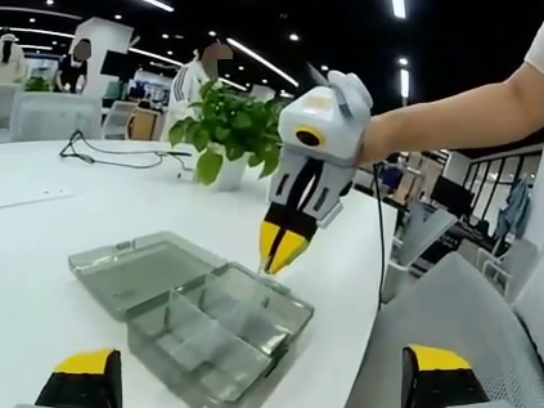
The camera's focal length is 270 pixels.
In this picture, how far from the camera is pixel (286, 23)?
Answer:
371.2cm
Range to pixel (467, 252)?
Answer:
225.5cm
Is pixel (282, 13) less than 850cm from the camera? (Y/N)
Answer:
Y
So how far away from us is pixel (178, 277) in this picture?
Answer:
28.6cm
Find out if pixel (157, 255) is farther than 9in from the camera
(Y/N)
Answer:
Y
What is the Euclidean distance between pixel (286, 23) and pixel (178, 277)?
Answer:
459.0cm
